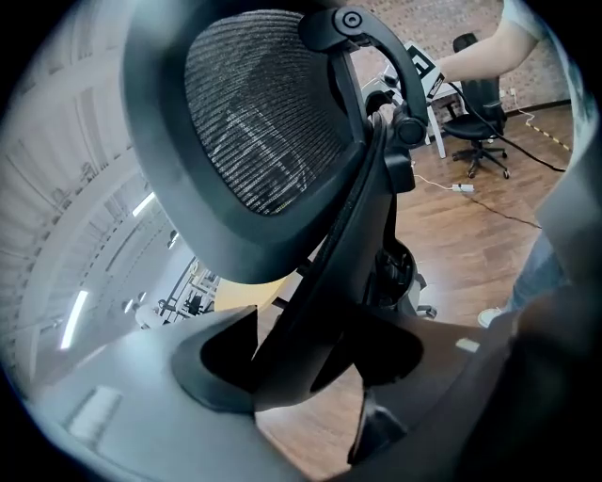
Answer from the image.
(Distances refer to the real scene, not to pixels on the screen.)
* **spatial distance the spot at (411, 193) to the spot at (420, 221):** 0.434 m.
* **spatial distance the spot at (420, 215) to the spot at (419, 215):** 0.019 m.
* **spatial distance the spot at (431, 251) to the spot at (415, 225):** 0.316 m.
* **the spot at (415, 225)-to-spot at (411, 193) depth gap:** 0.207 m.
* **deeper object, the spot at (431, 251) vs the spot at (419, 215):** The spot at (419, 215).
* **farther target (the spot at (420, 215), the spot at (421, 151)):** The spot at (421, 151).
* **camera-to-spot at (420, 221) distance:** 1.092 m.
